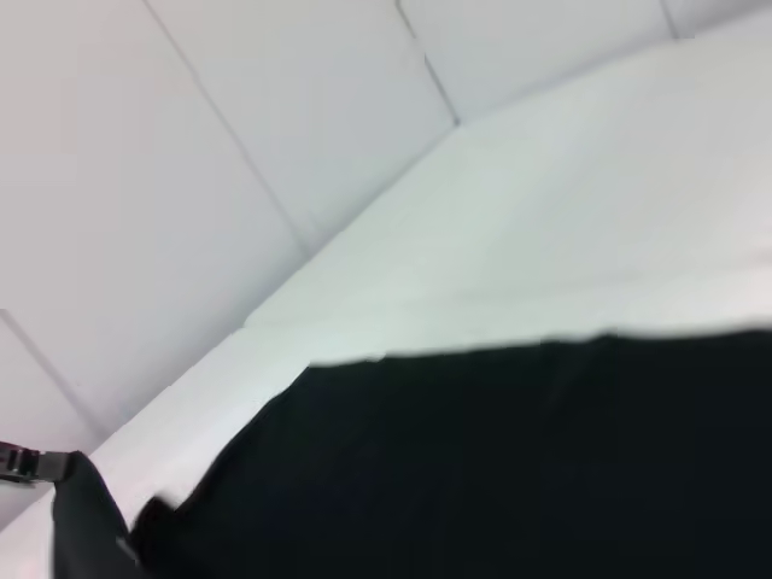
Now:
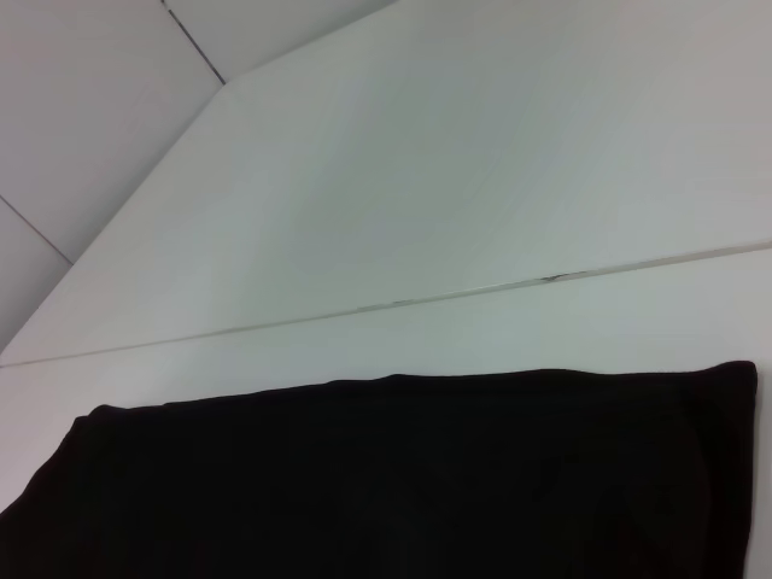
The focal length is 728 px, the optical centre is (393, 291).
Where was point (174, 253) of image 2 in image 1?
[403, 247]
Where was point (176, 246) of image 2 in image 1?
[406, 243]
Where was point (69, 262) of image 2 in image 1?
[308, 256]
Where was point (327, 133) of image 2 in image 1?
[552, 159]
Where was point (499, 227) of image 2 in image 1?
[719, 222]
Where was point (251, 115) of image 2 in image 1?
[479, 149]
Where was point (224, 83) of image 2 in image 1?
[457, 125]
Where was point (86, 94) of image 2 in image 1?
[345, 120]
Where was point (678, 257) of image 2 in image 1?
out of view
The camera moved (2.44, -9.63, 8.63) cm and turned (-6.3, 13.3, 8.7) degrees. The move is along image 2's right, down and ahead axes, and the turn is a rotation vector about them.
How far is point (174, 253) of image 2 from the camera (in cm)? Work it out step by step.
In image 1: (403, 247)
Lens distortion: small
With the camera's turn undone = (403, 247) rotated by (6.3, -13.3, -8.7) degrees = (218, 176)
Disparity in y = 176 - 253 = -77 px
Pixels from centre = 176 - 291 = -115 px
Depth = (focal length · move down - pixels from centre · move ahead) / disparity = (728 · (-9.63) - (-115) · 8.63) / (-77) = (-7010.64 - (-992.45)) / (-77) = -6018.19 / (-77) = 78.2 cm
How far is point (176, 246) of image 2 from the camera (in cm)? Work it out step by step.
In image 1: (406, 243)
Lens distortion: small
With the camera's turn undone = (406, 243) rotated by (6.3, -13.3, -8.7) degrees = (220, 171)
Disparity in y = 171 - 246 = -75 px
Pixels from centre = 171 - 291 = -120 px
Depth = (focal length · move down - pixels from centre · move ahead) / disparity = (728 · (-9.63) - (-120) · 8.63) / (-75) = (-7010.64 - (-1035.6)) / (-75) = -5975.04 / (-75) = 79.7 cm
